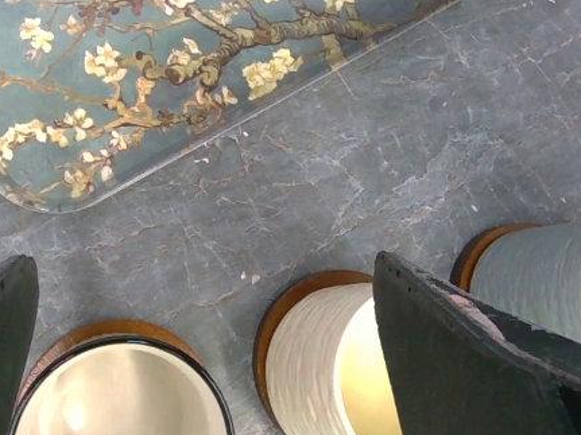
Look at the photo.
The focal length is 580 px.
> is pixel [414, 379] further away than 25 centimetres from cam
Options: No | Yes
No
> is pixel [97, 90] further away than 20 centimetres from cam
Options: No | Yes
Yes
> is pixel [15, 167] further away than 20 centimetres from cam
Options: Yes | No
Yes
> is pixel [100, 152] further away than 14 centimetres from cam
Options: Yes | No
Yes
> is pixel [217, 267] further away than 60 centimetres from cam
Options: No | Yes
No
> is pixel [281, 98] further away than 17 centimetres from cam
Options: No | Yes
Yes
